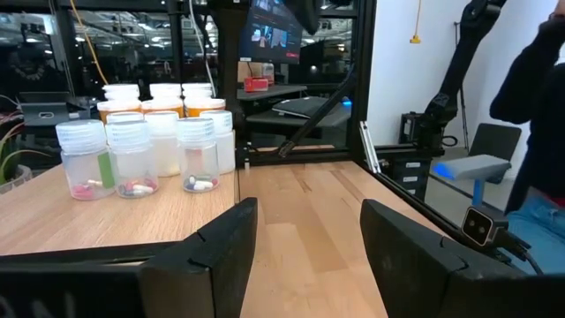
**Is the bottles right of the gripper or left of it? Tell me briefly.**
I'd say left.

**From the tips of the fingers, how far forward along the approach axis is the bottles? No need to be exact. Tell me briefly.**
About 125 millimetres, forward only.

